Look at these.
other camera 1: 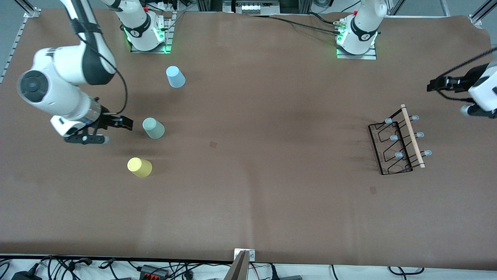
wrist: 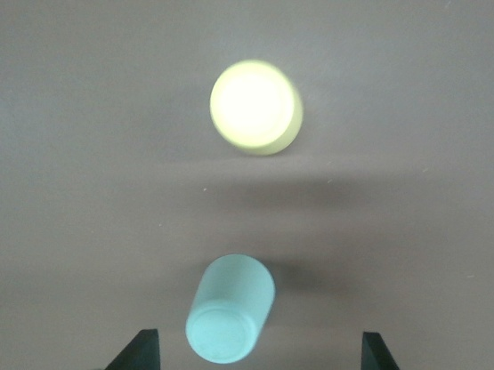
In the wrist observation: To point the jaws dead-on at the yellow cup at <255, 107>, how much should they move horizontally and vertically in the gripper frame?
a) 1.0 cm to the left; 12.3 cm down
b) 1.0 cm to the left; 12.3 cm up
b) 1.0 cm to the left; 12.3 cm up
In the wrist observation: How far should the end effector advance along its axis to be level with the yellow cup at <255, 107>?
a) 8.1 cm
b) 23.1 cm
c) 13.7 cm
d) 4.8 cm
a) 8.1 cm
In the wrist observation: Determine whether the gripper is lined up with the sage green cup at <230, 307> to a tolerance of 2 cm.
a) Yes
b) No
b) No
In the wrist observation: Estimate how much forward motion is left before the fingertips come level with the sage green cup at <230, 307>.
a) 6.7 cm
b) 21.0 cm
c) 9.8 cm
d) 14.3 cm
c) 9.8 cm
